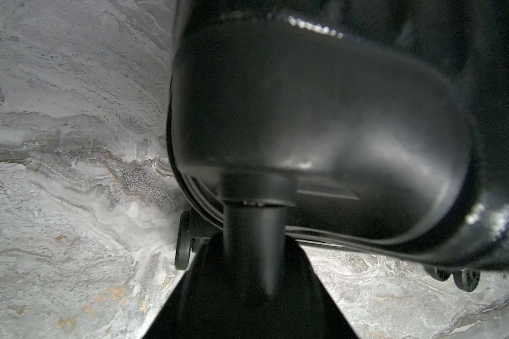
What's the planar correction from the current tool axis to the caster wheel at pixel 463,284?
11.6 in to the right, 7.4 in down
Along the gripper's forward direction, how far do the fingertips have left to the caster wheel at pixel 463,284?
roughly 5.5 in
